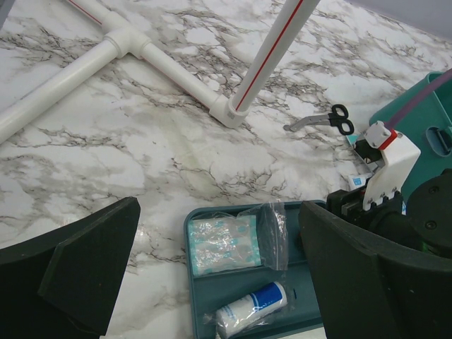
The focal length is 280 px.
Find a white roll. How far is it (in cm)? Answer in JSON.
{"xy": [239, 314], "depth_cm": 30.3}
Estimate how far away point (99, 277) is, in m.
0.107
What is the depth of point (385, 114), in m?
0.488
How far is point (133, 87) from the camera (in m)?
0.395
